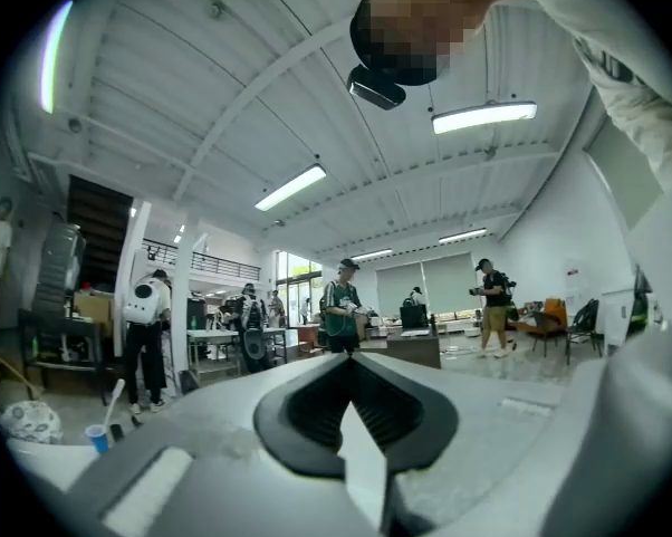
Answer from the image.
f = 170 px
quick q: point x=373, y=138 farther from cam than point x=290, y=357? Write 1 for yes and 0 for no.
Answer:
0
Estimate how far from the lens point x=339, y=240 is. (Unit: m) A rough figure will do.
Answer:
Approx. 4.2 metres.
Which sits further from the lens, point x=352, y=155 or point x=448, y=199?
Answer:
Point x=448, y=199.
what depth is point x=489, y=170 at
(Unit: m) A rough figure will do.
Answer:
Approx. 1.7 metres.
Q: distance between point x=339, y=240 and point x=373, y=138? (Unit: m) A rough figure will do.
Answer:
Approx. 2.8 metres.
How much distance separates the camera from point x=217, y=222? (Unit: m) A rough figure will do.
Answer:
Approx. 2.5 metres.
